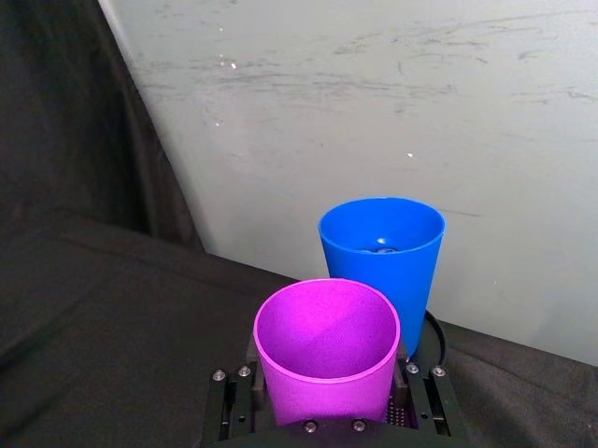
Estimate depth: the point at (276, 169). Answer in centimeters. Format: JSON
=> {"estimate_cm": 72.9}
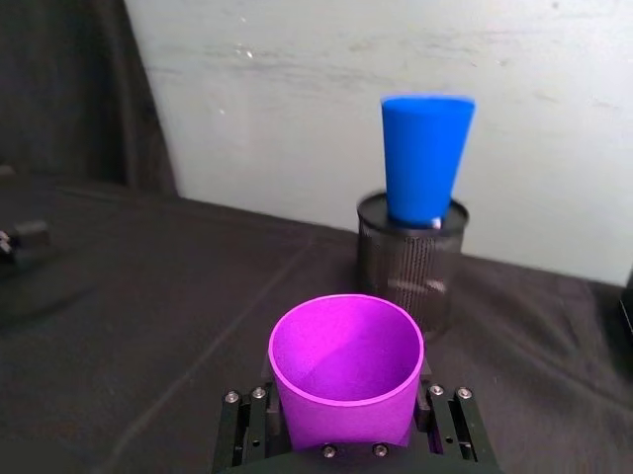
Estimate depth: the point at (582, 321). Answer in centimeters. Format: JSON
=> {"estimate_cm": 32.2}
